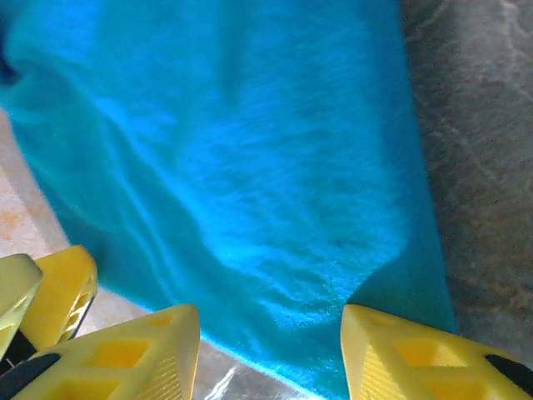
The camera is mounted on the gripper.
Distance of the shirt located at x=250, y=158 from the lens?
Answer:
91 millimetres
lateral/vertical alignment correction for the shirt located at x=250, y=158
Answer:
6 millimetres left, then 42 millimetres up
